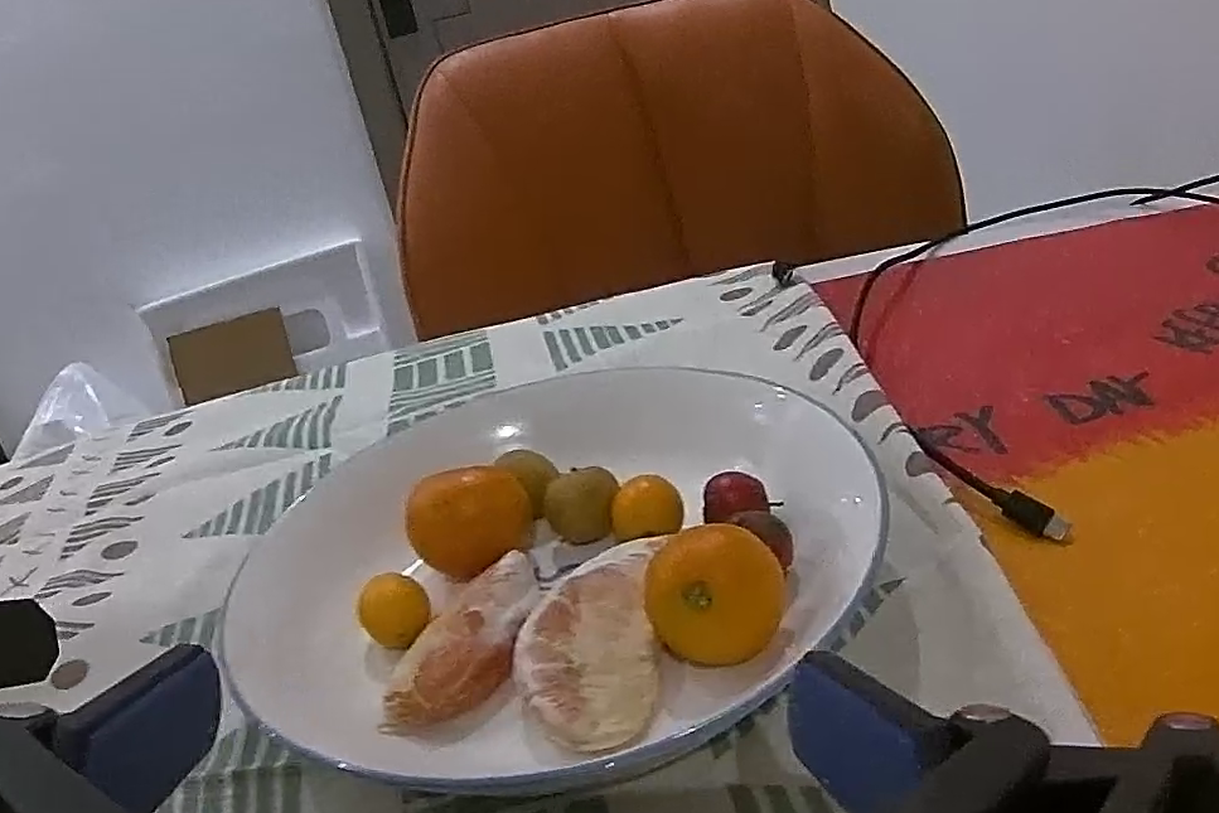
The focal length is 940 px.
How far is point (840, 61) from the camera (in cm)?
72.3
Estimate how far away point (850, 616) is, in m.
0.21
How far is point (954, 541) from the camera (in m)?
0.26
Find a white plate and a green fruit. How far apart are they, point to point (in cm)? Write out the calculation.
White plate: at (300, 666), depth ≈ 28.3 cm
Green fruit: at (581, 494), depth ≈ 31.9 cm
Difference across the image ≈ 10.3 cm
Depth difference = 31.9 − 28.3 = 3.6 cm
Straight-line distance = √(difference across the image² + depth difference²) = √(10.3² + 3.6²) = 10.9 cm
